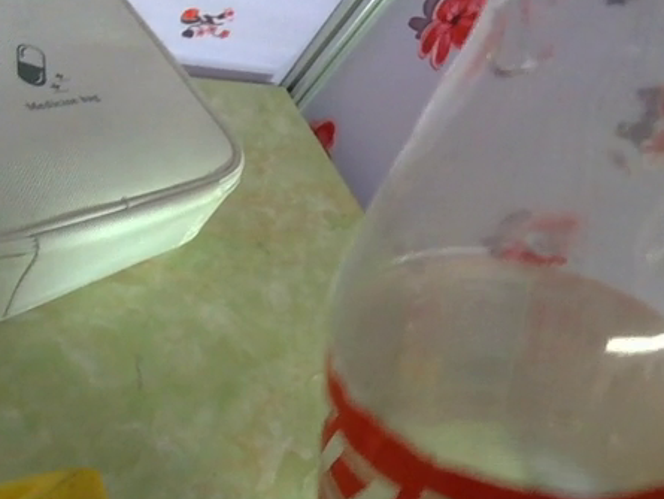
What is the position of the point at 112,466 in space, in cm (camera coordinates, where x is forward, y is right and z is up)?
(38.6, -14.1, -14.1)

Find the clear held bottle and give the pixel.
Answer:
[539,414]

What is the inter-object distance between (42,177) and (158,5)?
0.301 metres

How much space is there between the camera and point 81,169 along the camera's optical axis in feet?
1.286

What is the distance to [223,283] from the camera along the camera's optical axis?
20.98 inches

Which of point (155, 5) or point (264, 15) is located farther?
point (264, 15)

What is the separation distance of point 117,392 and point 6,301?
3.64 inches

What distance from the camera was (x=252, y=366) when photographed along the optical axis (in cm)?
49.9

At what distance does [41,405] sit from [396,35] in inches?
22.51

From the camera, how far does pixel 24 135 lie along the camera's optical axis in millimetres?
381

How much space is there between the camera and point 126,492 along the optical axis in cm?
38.1

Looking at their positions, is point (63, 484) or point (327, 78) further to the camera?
point (327, 78)

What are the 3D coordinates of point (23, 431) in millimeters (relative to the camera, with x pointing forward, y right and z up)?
(369, -187, -111)

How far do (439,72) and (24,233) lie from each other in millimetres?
511

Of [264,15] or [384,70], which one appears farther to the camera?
[384,70]

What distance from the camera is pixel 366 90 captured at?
77.6 cm

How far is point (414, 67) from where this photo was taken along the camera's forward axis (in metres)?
0.726

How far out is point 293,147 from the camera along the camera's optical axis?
2.378 feet
